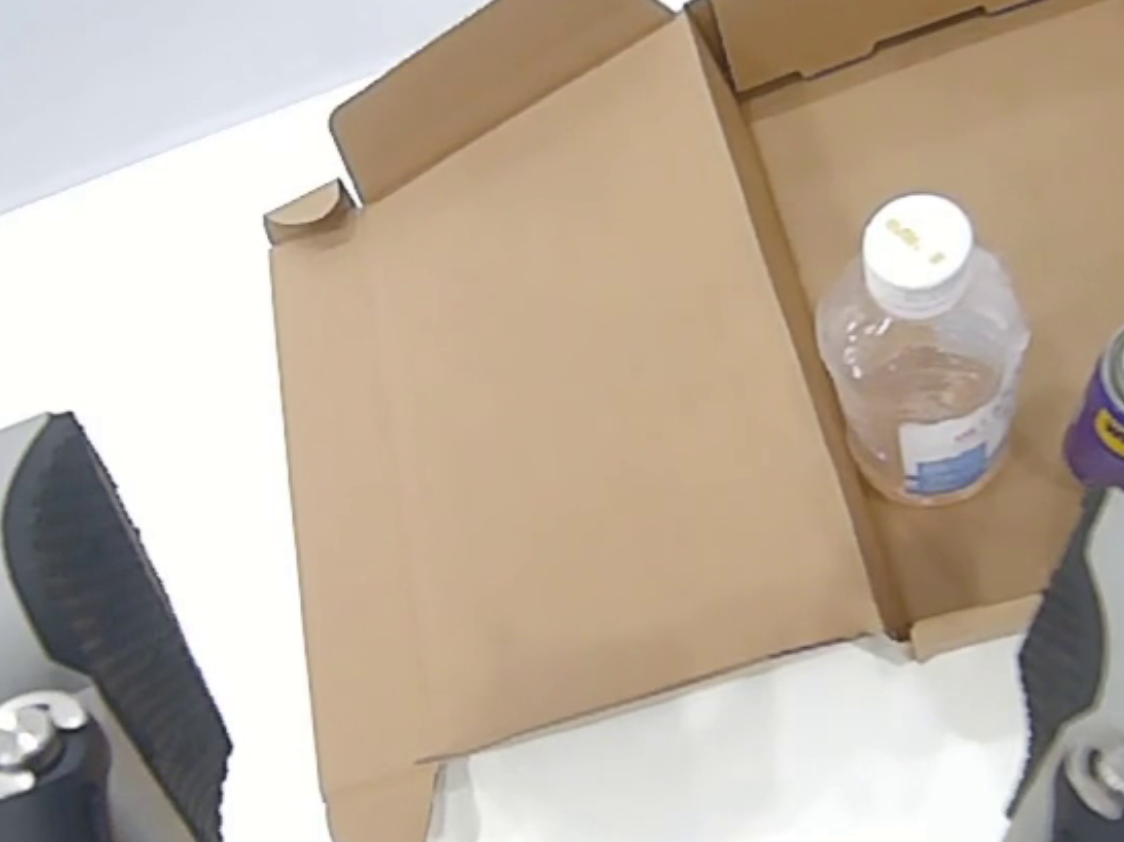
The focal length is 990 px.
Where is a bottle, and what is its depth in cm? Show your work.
Pixel: (919, 338)
Opposite edges: (833, 379), (1023, 318)
Apparent span = sqrt((1023 - 833)^2 + (379 - 318)^2) = 200 px
True span: about 6.2 cm
Distance = focal length * true span / apparent span = 990 * 6.2 / 200 = 30.7 cm
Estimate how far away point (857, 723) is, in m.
0.418
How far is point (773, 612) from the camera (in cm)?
38.1
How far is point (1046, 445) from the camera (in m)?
0.426
